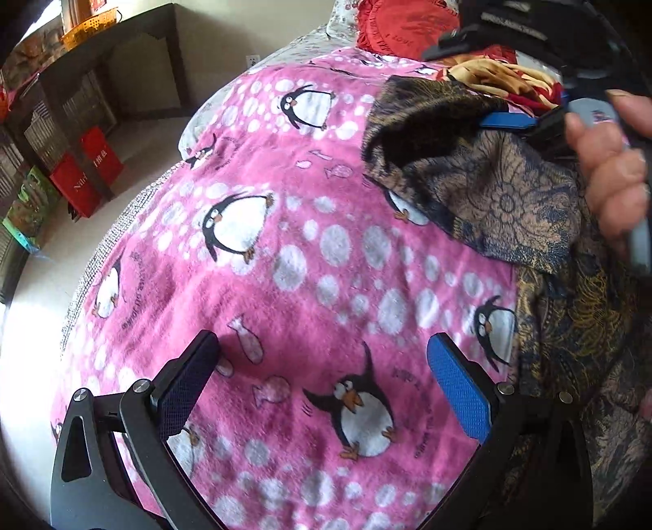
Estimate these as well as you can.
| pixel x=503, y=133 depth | 14.4 centimeters |
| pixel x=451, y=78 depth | 20.1 centimeters |
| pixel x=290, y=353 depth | 11.8 centimeters |
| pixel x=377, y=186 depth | 16.3 centimeters |
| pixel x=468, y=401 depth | 6.8 centimeters |
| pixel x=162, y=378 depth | 7.0 centimeters |
